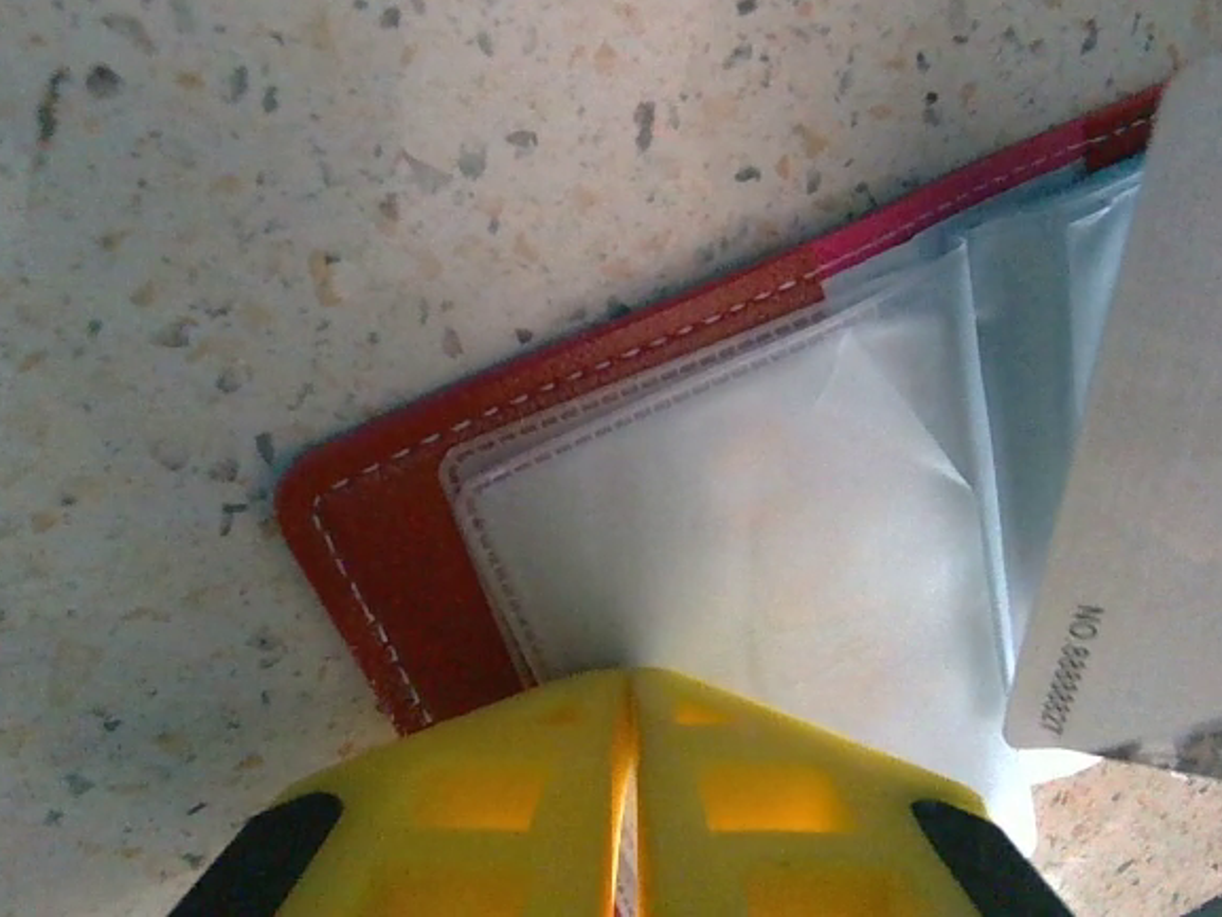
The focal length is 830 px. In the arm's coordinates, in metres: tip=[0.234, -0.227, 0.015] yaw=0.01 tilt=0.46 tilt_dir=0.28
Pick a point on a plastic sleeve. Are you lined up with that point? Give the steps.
Plastic sleeve: at (740, 536)
Going straight down, the gripper lands at: (599, 676)
Offset right in the image ≈ 0.015 m
Offset up in the image ≈ 0.019 m
Image right, in the arm's axes = (cos(yaw), sin(yaw)) = (cos(0.01), sin(0.01)) = (1.000, 0.010)
Image up, in the arm's axes = (-sin(yaw), cos(yaw)) = (-0.010, 1.000)
Move = offset right × image right + offset up × image up = 0.015 × (1.000, 0.010) + 0.019 × (-0.010, 1.000) = (0.015, 0.019) m
Target = tip + move = (0.234, -0.227) + (0.015, 0.019) = (0.249, -0.208) m
Length of the move = √(0.015² + 0.019²) = 0.024 m
Lined up (within 0.02 m)? 0.024 ≥ 0.02, so no
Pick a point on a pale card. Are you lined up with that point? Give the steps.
Pale card: at (1174, 452)
Going straight down, the gripper lands at: (599, 676)
Offset right in the image ≈ 0.042 m
Offset up in the image ≈ 0.035 m
Image right, in the arm's axes = (cos(yaw), sin(yaw)) = (cos(0.01), sin(0.01)) = (1.000, 0.010)
Image up, in the arm's axes = (-sin(yaw), cos(yaw)) = (-0.010, 1.000)
Move = offset right × image right + offset up × image up = 0.042 × (1.000, 0.010) + 0.035 × (-0.010, 1.000) = (0.042, 0.035) m
Target = tip + move = (0.234, -0.227) + (0.042, 0.035) = (0.276, -0.192) m
Length of the move = √(0.042² + 0.035²) = 0.055 m
Lined up (within 0.02 m)? 0.055 ≥ 0.02, so no
